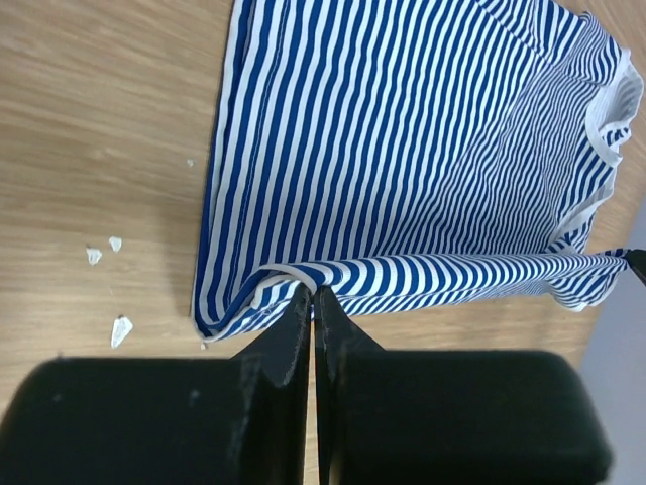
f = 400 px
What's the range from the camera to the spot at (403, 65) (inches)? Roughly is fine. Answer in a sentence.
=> From where the picture was taken, the spot at (403, 65) is about 10 in away.
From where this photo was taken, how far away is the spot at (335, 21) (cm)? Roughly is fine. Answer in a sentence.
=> The spot at (335, 21) sits 22 cm from the camera.
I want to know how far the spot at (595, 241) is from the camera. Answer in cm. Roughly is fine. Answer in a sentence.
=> From the viewpoint of this photo, the spot at (595, 241) is 56 cm away.
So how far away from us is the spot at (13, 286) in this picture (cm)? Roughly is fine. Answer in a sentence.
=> The camera is separated from the spot at (13, 286) by 16 cm.
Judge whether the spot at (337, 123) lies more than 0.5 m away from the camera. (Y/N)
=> N
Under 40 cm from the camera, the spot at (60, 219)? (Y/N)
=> Y
